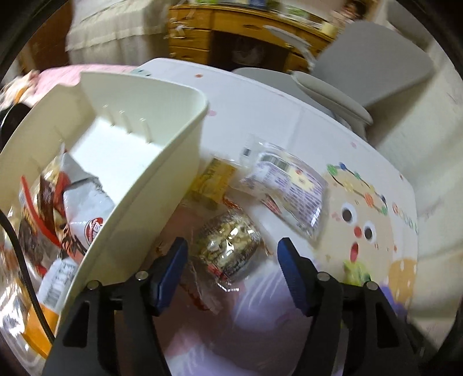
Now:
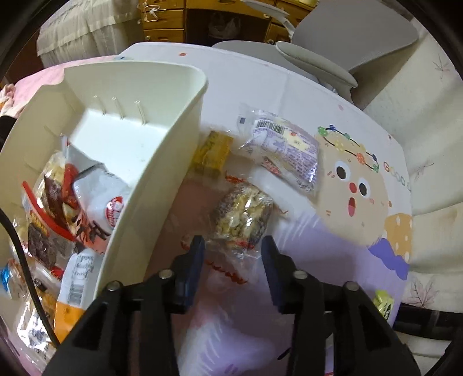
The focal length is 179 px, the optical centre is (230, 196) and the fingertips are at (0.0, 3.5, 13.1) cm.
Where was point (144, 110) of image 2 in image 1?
[149, 128]
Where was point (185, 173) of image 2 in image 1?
[179, 199]
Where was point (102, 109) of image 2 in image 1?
[111, 120]
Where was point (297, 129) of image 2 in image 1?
[304, 167]
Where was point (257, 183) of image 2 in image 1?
[255, 220]
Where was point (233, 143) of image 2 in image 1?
[235, 175]
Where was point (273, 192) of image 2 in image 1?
[270, 232]
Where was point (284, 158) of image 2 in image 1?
[286, 197]
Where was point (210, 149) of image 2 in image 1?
[210, 178]
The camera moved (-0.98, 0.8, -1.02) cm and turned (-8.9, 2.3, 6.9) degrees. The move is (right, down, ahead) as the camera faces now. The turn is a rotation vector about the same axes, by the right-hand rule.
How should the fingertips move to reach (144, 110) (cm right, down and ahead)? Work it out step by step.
Match in image 1: (149, 128)
Lens distortion: too large to triangulate
Depth by eye: about 16.3 cm
Right of the camera: about -9.5 cm
Down from the camera: about -9.4 cm
Offset = (right, down, depth) - fingertips = (-9.5, -9.4, 16.3) - (0.0, 3.5, 13.1) = (-9.5, -12.9, 3.2) cm
If I closed now, would that point be between the fingertips? no
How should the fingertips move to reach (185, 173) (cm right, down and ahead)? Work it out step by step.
Match in image 1: (179, 199)
Lens distortion: small
Corrected for the turn = (179, 199) rotated by (8.9, -2.3, -6.9) degrees = (170, 178)
Parallax in x = 170 - 185 = -15 px
Pixels from centre = 170 - 230 = -60 px
Depth = (focal length * move right - pixels from centre * move ahead) / parallax = (179 * (-0.98) - (-60) * (-1.02)) / (-15) = (-175.42 - 61.2) / (-15) = -236.62 / (-15) = 15.8 cm
Right of the camera: about -4.1 cm
Down from the camera: about -2.1 cm
Offset = (right, down, depth) - fingertips = (-4.1, -2.1, 15.8) - (0.0, 3.5, 13.1) = (-4.1, -5.6, 2.7) cm
If I closed now, would that point be between the fingertips? no
